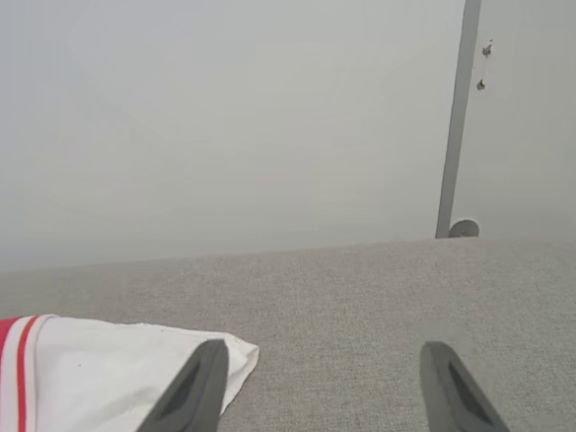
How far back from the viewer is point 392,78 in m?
0.532

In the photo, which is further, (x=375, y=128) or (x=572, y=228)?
(x=572, y=228)

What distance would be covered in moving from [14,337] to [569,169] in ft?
2.131

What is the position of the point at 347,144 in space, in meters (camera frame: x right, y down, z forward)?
(0.068, -0.080, 0.564)

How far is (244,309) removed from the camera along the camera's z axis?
350 mm

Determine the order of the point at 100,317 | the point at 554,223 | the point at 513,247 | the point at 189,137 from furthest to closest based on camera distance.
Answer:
the point at 554,223
the point at 189,137
the point at 513,247
the point at 100,317

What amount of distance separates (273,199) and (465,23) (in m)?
0.279

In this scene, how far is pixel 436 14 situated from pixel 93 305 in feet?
1.388

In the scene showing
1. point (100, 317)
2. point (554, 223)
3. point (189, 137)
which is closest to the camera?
point (100, 317)

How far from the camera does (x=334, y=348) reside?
30.7 cm

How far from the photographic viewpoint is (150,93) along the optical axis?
52.6 centimetres

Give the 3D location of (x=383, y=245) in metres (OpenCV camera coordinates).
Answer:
(0.085, 0.026, 0.430)

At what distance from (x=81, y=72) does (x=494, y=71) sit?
0.446m

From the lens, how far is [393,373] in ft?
0.940

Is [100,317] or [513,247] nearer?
[100,317]

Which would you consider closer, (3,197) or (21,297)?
(21,297)

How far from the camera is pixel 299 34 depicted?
50.8 cm

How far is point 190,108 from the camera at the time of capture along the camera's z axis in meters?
0.536

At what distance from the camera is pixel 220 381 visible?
0.311 ft

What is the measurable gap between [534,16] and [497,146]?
15.0cm

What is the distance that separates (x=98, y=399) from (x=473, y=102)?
513 millimetres

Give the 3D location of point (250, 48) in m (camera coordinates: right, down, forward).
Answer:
(-0.037, -0.166, 0.512)

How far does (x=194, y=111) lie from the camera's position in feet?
1.766
